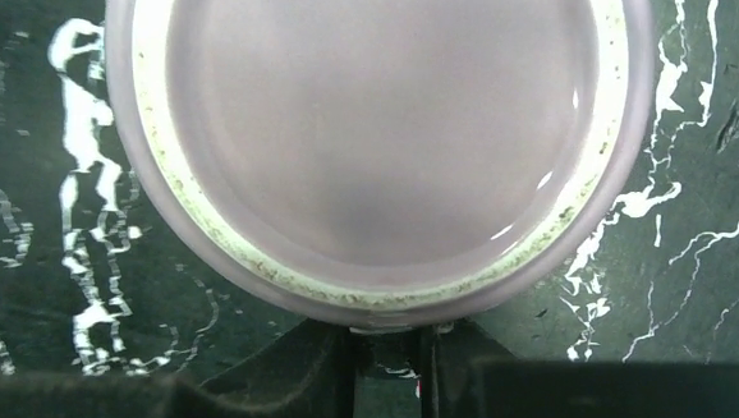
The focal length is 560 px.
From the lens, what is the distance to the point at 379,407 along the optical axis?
213mm

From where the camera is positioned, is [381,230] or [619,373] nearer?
[619,373]

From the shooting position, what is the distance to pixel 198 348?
217 mm

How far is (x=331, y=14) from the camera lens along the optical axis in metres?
0.08

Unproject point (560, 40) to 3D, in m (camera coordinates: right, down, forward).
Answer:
(0.028, -0.024, 0.078)

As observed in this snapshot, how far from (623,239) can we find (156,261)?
16.8 centimetres

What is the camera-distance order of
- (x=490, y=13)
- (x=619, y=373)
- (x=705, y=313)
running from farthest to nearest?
1. (x=705, y=313)
2. (x=490, y=13)
3. (x=619, y=373)

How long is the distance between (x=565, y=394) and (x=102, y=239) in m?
0.21

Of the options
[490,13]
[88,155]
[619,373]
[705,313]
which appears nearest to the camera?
[619,373]

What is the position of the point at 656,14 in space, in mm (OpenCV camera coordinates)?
(90, -61, 166)

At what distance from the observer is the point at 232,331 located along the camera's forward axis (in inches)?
8.42

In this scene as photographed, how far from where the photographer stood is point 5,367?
0.23 m

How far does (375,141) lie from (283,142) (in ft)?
0.05

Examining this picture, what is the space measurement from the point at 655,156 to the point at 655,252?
1.32 inches

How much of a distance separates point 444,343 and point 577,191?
0.04 meters

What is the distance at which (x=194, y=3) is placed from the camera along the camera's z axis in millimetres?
81

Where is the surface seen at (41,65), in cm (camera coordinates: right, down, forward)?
(-11.2, -4.9, 20.1)

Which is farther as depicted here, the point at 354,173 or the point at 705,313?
the point at 705,313

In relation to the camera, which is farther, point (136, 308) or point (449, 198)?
point (136, 308)

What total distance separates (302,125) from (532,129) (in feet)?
0.11

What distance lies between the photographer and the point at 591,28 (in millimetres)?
77

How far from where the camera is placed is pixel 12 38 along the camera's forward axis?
200 mm

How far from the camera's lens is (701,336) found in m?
0.19
